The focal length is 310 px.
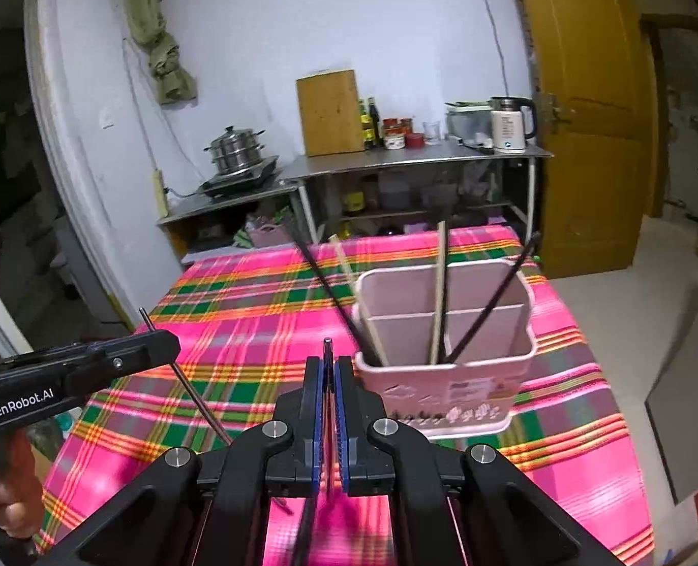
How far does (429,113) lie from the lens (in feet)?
4.676

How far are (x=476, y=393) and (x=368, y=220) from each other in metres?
1.508

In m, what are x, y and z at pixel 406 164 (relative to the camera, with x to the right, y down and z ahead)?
(0.233, -0.466, 1.157)

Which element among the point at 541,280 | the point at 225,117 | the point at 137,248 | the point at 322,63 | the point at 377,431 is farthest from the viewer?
the point at 225,117

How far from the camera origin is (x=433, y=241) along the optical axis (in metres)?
0.619

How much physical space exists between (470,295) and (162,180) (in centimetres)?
151.6

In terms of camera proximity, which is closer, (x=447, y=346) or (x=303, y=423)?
(x=303, y=423)

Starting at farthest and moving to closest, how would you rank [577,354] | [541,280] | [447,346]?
[541,280] → [577,354] → [447,346]

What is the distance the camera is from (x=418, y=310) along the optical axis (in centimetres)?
31.0

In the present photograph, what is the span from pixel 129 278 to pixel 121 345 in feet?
4.566

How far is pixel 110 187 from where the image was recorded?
1.010m

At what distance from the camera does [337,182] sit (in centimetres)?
153.7

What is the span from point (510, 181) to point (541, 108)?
1.545 ft

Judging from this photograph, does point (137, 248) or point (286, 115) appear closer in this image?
point (137, 248)

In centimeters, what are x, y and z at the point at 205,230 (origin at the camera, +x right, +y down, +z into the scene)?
(-75.1, -28.0, 150.8)

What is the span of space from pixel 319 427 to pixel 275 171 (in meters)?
1.569

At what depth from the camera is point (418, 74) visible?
1.316m

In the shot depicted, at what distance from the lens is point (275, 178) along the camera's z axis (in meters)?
1.383

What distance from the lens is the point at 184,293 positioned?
0.614m

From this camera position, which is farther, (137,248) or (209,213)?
(209,213)

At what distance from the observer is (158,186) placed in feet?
4.141

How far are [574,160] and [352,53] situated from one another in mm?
1211

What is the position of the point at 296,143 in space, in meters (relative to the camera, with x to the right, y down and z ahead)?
(-0.275, -0.765, 1.575)
